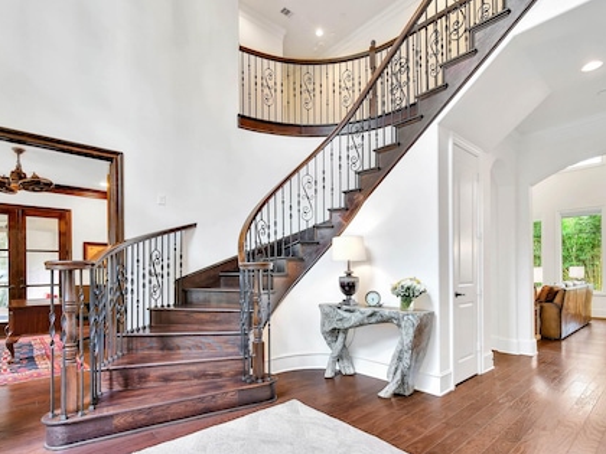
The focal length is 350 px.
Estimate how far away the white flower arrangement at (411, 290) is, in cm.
314.1
